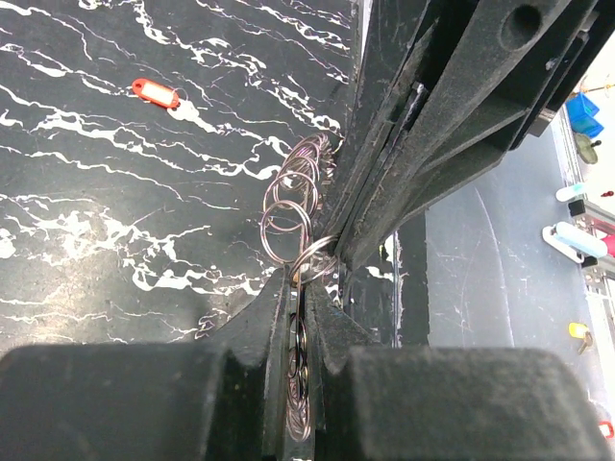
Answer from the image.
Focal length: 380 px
Question: Estimate the real-world distance between the point at (84, 424) and the point at (596, 112). Answer in a sentence.
Answer: Taking depth into account, the point at (84, 424) and the point at (596, 112) are 282.0 centimetres apart.

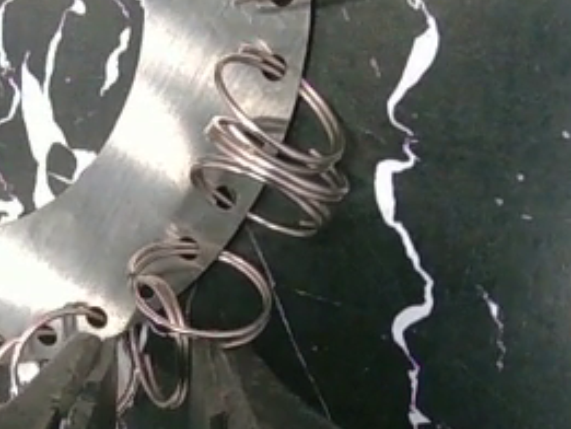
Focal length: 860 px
Question: Estimate the real-world distance between the point at (200, 373) and the point at (73, 425). Answer in a sentence.
Answer: Taking depth into account, the point at (200, 373) and the point at (73, 425) are 4.6 centimetres apart.

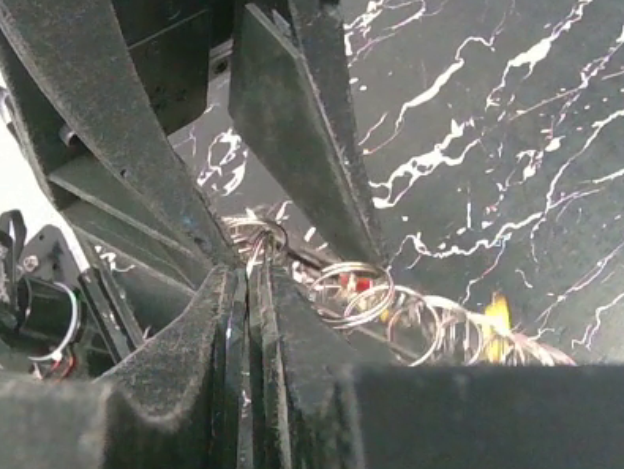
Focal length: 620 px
Question: Estimate the real-world distance between the point at (436, 297) and the point at (330, 199). Answer in a sentence.
Answer: Taking depth into account, the point at (436, 297) and the point at (330, 199) are 22.8 centimetres apart.

